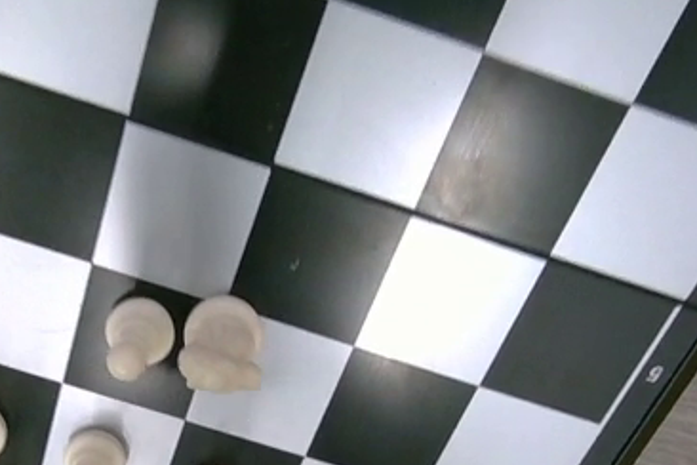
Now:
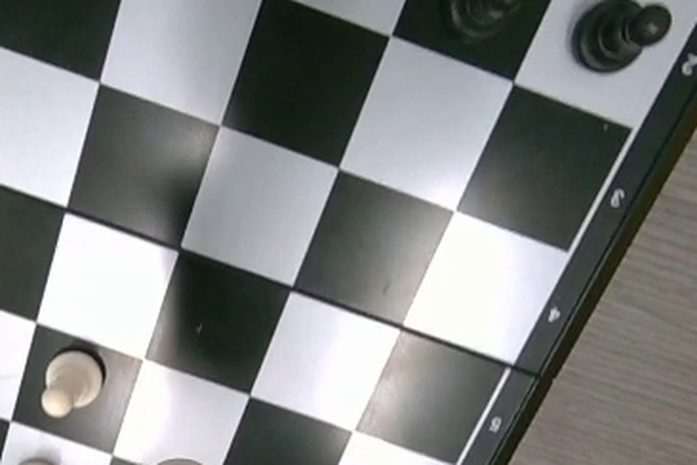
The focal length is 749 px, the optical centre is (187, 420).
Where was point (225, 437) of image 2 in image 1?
[322, 396]
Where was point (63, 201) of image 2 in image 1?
[124, 106]
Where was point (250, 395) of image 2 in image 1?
[354, 346]
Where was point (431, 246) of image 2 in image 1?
[595, 152]
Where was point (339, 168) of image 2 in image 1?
[485, 50]
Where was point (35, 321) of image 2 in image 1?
[90, 261]
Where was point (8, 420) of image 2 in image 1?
[59, 382]
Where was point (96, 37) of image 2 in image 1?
out of view
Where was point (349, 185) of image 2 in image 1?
[495, 74]
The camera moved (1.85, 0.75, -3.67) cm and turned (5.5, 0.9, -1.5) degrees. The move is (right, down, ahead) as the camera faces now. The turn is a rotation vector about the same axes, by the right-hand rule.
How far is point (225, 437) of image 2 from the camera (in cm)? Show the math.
Match in image 1: (322, 396)
Lens distortion: small
Without the rotation = (322, 396) rotated by (-5.5, -0.9, 1.5) degrees = (310, 471)
Shift in x = 310 - 225 = 85 px
Pixels from centre = 310 - 187 = 123 px
Depth = (focal length * move right - pixels from centre * move ahead) / shift = (749 * 1.85 - 123 * (-3.67)) / 85 = (1385.65 - (-451.41)) / 85 = 1837.06 / 85 = 21.6 cm
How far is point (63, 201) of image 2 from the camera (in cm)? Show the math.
Match in image 1: (124, 106)
Lens distortion: small
Without the rotation = (124, 106) rotated by (-5.5, -0.9, 1.5) degrees = (122, 186)
Shift in x = 122 - 63 = 59 px
Pixels from centre = 122 - 187 = -65 px
Depth = (focal length * move right - pixels from centre * move ahead) / shift = (749 * 1.85 - (-65) * (-3.67)) / 59 = (1385.65 - 238.55) / 59 = 1147.1 / 59 = 19.4 cm
